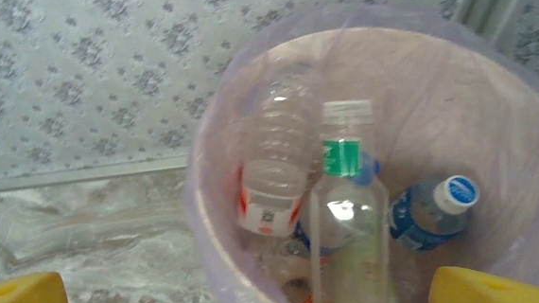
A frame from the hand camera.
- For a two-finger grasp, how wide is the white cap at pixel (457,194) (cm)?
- roughly 4 centimetres
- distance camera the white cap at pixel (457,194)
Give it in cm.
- Roughly 33 centimetres.
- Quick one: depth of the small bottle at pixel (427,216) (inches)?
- About 14 inches.
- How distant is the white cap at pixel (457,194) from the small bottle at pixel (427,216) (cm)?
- Around 4 centimetres.
